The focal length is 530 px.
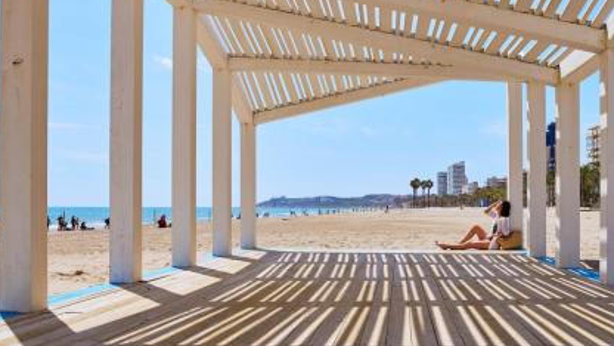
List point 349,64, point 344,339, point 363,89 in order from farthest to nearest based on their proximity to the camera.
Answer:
point 363,89
point 349,64
point 344,339

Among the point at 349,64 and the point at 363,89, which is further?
the point at 363,89

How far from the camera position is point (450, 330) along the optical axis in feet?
11.9

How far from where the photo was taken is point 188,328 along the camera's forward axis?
3815mm

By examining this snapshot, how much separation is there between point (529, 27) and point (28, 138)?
5.25 meters

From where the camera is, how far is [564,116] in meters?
7.51

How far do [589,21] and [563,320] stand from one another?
3858mm

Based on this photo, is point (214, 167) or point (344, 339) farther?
point (214, 167)

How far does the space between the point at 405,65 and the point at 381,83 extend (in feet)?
7.08

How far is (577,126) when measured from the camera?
7411mm

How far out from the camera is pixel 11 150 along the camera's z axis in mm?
4435

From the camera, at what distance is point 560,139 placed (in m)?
7.46

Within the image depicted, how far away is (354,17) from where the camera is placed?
7.35m

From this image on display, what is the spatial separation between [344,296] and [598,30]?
14.0 feet

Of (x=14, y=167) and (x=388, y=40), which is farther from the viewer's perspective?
(x=388, y=40)

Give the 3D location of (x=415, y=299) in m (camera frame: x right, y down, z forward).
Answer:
(1.05, 1.21, 4.96)

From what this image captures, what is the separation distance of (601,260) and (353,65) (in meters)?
5.20

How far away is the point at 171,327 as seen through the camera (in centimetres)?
387

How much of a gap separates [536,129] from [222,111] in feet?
18.0

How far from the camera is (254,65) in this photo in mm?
9585

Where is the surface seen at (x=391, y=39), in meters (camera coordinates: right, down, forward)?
(1.27, -1.99, 7.75)

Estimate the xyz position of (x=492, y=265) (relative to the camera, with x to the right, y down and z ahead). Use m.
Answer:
(2.83, 1.41, 7.78)

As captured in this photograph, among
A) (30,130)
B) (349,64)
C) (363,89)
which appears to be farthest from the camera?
(363,89)
